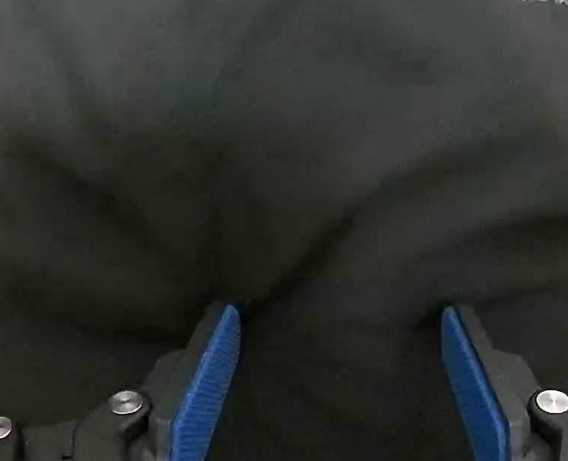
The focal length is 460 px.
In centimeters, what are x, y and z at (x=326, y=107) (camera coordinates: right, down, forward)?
(1.2, -3.7, 13.5)

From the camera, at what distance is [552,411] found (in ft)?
0.22

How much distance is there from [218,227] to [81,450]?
0.09m

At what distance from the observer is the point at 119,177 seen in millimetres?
141

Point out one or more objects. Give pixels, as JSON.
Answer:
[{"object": "garment", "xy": [279, 143]}]

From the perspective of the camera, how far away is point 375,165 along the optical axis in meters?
0.13

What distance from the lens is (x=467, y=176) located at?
0.441ft

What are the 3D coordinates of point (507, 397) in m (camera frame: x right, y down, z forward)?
(0.040, 0.032, 0.075)

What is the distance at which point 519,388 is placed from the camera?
0.254 ft

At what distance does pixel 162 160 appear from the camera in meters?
0.14

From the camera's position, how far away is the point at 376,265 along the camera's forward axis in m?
0.14

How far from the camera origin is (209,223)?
14.2 centimetres
